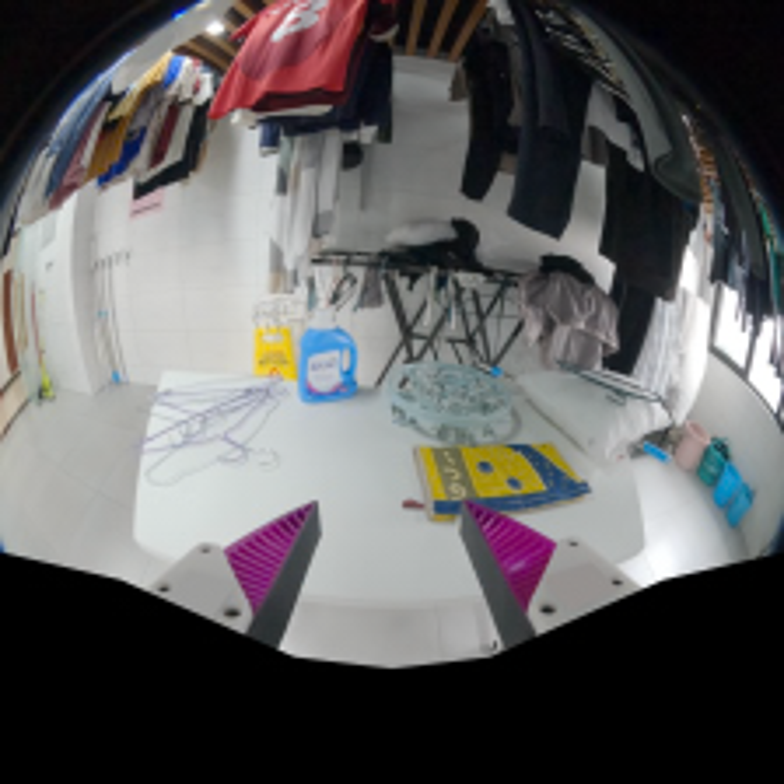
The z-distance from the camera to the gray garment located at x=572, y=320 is 1151 millimeters.
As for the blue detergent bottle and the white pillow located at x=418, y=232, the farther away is the white pillow.
